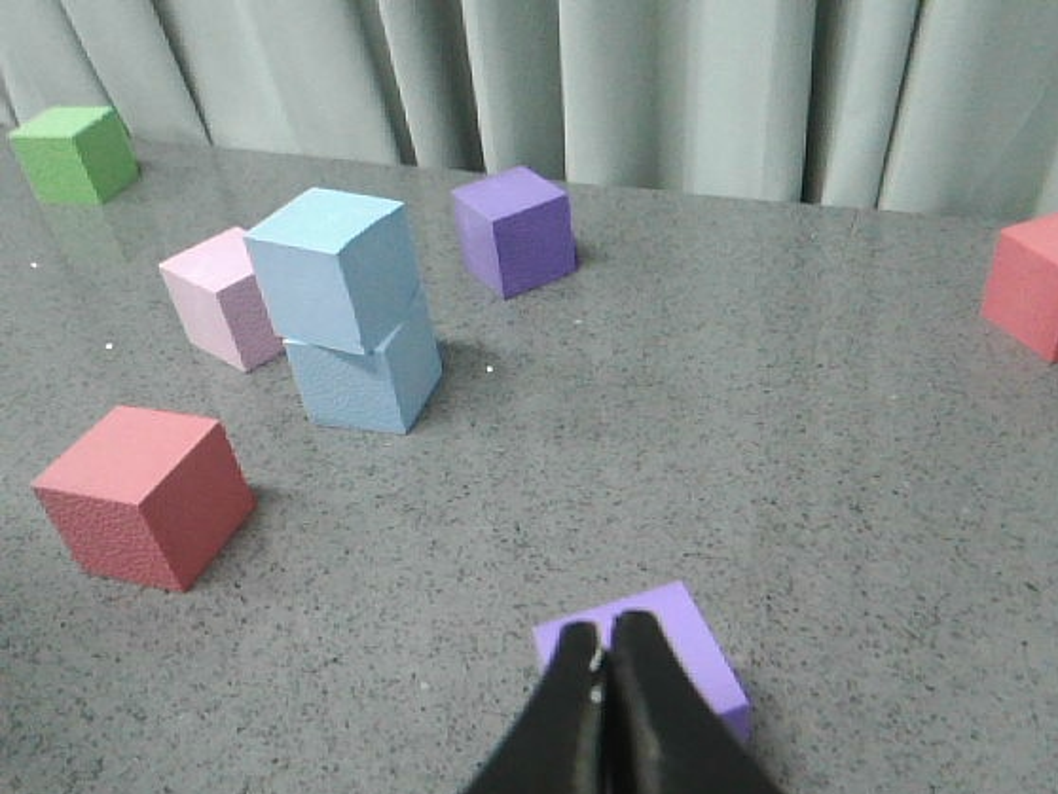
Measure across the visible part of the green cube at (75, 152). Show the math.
Actual size ≈ 9.4 cm
Endpoints: (54, 106), (100, 203)
Size in pixels = sqrt((100 - 54)^2 + (203 - 106)^2) = 107 px
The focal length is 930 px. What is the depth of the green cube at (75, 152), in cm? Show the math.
Depth = focal length * actual size / size in pixels = 930 * 9.4 / 107 = 81.7 cm
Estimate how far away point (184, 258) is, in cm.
58.8
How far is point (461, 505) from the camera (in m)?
0.489
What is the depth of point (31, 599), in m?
0.457
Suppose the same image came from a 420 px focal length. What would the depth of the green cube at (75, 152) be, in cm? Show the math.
Depth = focal length * actual size / size in pixels = 420 * 9.4 / 107 = 36.9 cm
